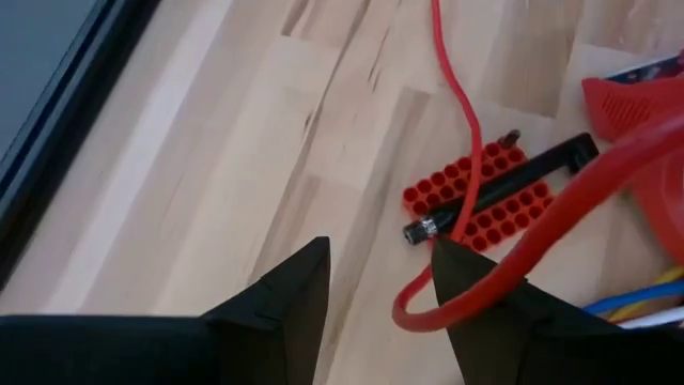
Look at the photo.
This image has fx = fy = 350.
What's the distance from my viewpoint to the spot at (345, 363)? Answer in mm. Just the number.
173
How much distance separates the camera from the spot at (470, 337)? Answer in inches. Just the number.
3.1
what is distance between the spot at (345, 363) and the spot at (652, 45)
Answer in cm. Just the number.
24.4
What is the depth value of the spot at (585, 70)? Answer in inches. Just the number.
7.7
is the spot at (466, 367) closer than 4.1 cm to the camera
no
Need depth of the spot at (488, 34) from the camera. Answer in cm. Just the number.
20.8
